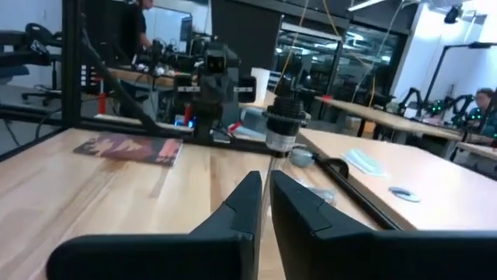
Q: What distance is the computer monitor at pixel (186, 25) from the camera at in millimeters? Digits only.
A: 2816
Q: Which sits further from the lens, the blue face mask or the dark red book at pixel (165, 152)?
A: blue face mask
